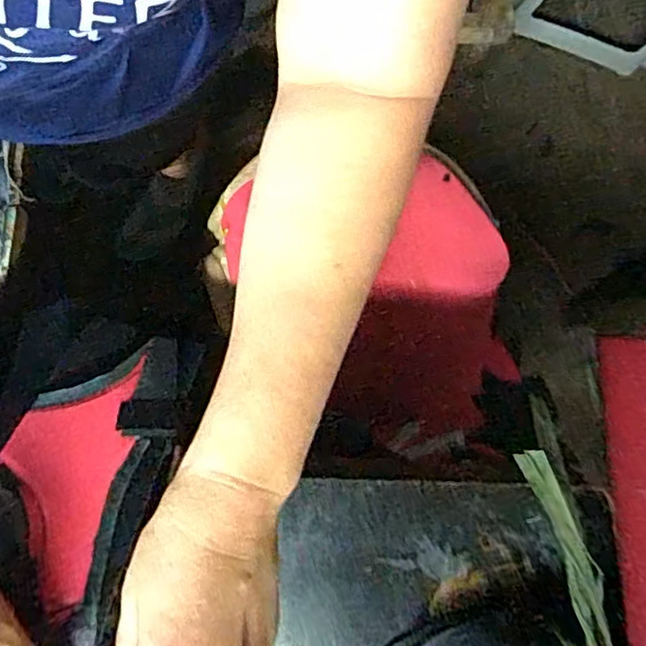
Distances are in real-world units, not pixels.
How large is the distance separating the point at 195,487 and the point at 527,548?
26.3cm

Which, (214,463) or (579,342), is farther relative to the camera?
(579,342)

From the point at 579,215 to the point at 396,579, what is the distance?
1028 millimetres

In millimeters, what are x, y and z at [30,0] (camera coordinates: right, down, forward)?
(-112, -123, 207)

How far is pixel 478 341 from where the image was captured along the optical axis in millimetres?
687

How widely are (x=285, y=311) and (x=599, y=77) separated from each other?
1.300 meters

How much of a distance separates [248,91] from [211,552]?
60.8cm

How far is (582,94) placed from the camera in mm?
1320

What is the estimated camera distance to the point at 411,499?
0.446 meters

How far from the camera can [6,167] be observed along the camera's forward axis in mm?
607

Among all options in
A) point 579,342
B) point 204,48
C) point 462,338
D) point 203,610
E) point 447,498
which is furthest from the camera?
point 579,342

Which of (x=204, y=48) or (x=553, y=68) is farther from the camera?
(x=553, y=68)

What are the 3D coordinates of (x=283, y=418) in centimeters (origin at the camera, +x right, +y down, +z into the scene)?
(-2.0, 4.0, 29.2)

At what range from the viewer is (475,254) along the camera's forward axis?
0.672 meters

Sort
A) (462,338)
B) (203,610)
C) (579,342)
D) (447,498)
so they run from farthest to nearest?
1. (579,342)
2. (462,338)
3. (447,498)
4. (203,610)

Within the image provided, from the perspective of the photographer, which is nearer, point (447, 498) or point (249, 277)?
point (249, 277)

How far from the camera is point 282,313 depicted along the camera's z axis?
294mm

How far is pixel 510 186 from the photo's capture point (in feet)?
4.162

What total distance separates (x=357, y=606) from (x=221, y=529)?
0.194 meters

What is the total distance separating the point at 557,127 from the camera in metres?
1.315

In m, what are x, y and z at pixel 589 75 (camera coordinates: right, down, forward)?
(0.555, -0.532, 1.323)

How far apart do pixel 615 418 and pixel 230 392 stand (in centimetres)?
117.6

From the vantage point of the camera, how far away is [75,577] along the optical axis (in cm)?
32.5
